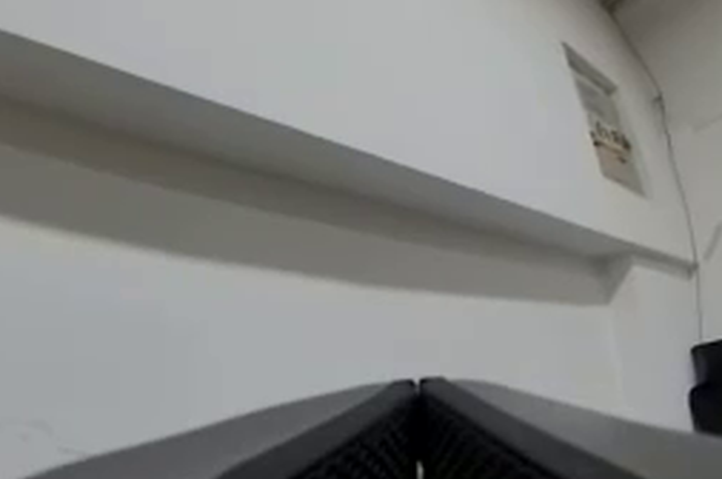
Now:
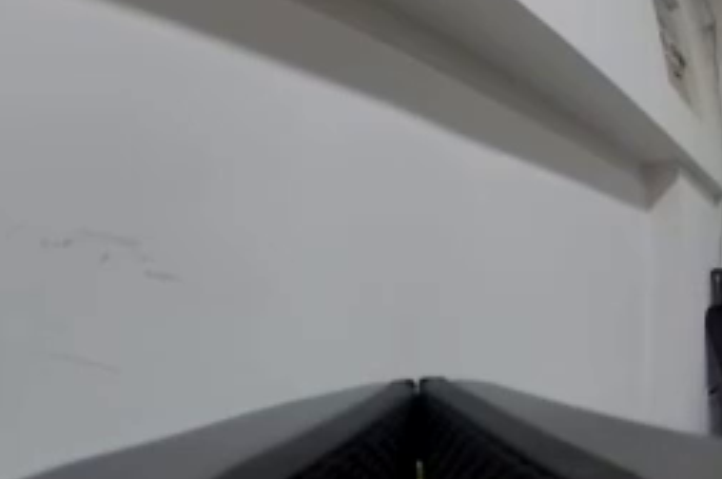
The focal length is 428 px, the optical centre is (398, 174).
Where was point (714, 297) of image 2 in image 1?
[698, 376]
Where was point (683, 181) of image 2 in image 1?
[639, 268]
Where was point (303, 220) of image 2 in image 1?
[200, 394]
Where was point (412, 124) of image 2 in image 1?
[309, 285]
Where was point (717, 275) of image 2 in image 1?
[698, 351]
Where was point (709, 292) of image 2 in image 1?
[691, 371]
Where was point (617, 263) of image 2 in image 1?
[573, 369]
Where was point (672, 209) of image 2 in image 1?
[630, 300]
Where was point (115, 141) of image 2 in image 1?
[28, 340]
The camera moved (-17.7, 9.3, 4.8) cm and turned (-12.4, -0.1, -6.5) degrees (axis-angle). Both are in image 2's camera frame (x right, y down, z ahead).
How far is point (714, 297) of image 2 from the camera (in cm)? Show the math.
In image 1: (698, 376)
Lens distortion: too large to triangulate
Depth ≈ 136.6 cm
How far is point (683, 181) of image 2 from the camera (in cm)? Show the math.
In image 1: (639, 268)
Lens distortion: too large to triangulate
Depth ≈ 126.0 cm
